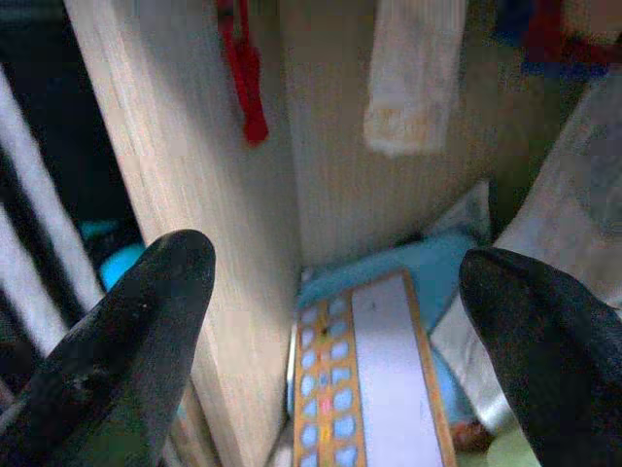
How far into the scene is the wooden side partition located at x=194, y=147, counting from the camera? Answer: 11.8 inches
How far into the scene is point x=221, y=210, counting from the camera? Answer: 13.6 inches
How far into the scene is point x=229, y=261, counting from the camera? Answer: 14.2 inches
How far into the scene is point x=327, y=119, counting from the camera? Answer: 22.6 inches
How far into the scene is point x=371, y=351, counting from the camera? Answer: 20.3 inches
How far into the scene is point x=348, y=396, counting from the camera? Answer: 19.2 inches
